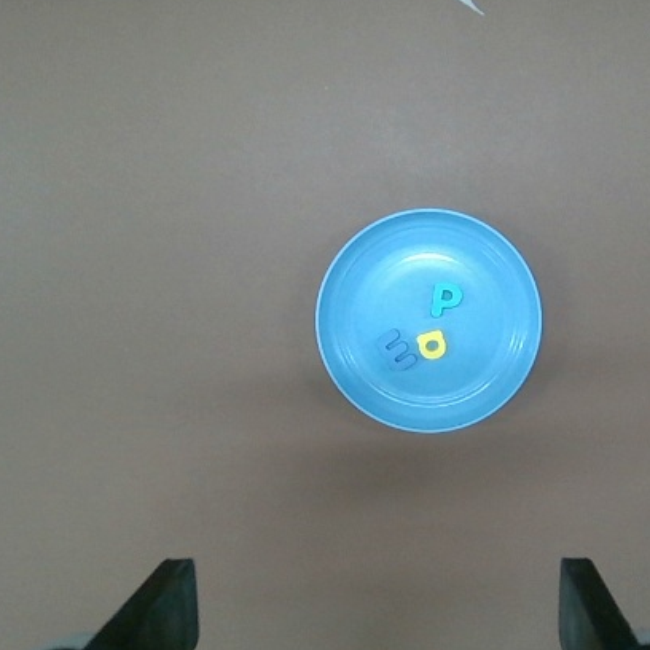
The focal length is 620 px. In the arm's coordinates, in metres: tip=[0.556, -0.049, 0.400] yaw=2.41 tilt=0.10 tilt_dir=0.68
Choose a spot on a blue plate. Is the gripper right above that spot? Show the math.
Blue plate: at (430, 305)
Where the gripper would land: (414, 327)
Error right in the image ≈ 0.015 m
Error up in the image ≈ 0.019 m
Image right, in the arm's axes = (cos(yaw), sin(yaw)) = (cos(2.41), sin(2.41)) = (-0.744, 0.668)
Image up, in the arm's axes = (-sin(yaw), cos(yaw)) = (-0.668, -0.744)
Move = error right × image right + error up × image up = 0.015 × (-0.744, 0.668) + 0.019 × (-0.668, -0.744) = (-0.024, -0.004) m
Goal = tip + move = (0.556, -0.049) + (-0.024, -0.004) = (0.532, -0.053) m
Length of the move = √((-0.024)² + (-0.004)²) = 0.024 m
Lined up (within 0.02 m)? 0.024 ≥ 0.02, so no
